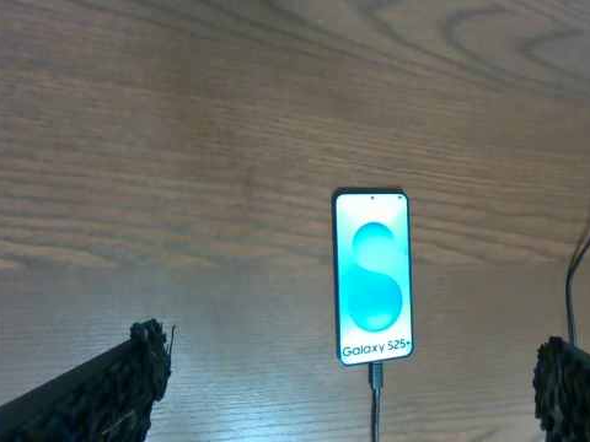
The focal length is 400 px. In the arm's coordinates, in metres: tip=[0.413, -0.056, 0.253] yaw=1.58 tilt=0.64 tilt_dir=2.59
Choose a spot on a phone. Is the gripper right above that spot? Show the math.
Phone: pixel (370, 222)
Spot straight below the gripper: (233, 282)
Error right in the image ≈ 0.120 m
Error up in the image ≈ 0.054 m
Image right, in the arm's axes = (cos(yaw), sin(yaw)) = (cos(1.58), sin(1.58)) = (-0.009, 1.000)
Image up, in the arm's axes = (-sin(yaw), cos(yaw)) = (-1.000, -0.009)
Move = error right × image right + error up × image up = 0.120 × (-0.009, 1.000) + 0.054 × (-1.000, -0.009) = (-0.055, 0.120) m
Target = tip + move = (0.413, -0.056) + (-0.055, 0.120) = (0.358, 0.064) m
Length of the move = √((-0.055)² + 0.120²) = 0.132 m
Lined up (within 0.02 m)? 0.132 ≥ 0.02, so no
